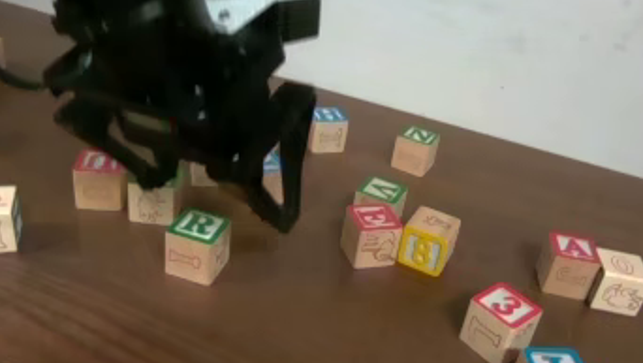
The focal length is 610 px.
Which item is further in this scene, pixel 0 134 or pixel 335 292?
pixel 0 134

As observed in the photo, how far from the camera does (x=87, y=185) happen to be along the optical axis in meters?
0.41

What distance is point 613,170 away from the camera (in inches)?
23.14

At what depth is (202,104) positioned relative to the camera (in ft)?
0.87

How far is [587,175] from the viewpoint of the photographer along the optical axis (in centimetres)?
57.1

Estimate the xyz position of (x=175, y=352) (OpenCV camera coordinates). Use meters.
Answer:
(-0.076, 0.090, 0.321)

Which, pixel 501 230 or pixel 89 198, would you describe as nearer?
pixel 89 198

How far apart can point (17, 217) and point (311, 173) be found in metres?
0.22

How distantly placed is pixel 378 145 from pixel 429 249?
18.6cm

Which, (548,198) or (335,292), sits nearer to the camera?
(335,292)

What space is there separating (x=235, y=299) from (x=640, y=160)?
16.76 inches

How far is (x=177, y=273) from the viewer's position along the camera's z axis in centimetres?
37.3

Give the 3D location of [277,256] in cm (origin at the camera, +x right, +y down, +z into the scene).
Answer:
(-2.9, 5.0, 40.3)

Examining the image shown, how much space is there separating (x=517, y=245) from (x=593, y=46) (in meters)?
0.22

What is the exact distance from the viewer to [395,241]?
15.71 inches

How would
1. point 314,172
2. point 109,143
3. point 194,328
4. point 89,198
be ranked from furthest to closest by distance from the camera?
point 314,172 > point 89,198 > point 194,328 > point 109,143

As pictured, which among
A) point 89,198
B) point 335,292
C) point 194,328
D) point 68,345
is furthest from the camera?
point 89,198

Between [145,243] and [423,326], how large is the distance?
7.25 inches

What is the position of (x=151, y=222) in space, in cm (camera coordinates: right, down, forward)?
(-11.5, 2.8, 41.6)

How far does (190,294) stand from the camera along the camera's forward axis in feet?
1.19

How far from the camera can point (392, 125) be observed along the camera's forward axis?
0.61 meters

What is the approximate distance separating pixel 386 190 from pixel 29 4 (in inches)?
22.44

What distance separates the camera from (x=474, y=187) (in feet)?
1.71
